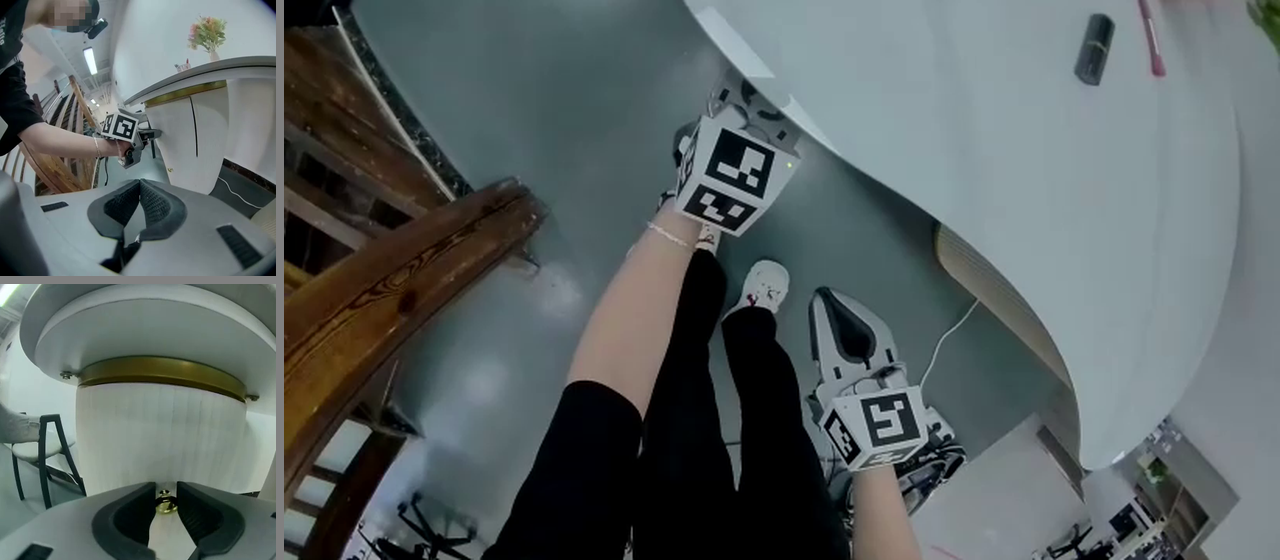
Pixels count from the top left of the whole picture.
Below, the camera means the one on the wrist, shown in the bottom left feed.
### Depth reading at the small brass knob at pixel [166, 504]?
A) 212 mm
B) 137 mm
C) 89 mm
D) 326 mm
C

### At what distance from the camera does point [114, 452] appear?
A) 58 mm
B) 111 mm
B

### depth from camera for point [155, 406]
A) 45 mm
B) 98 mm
B

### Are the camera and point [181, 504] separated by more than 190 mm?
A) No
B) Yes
A

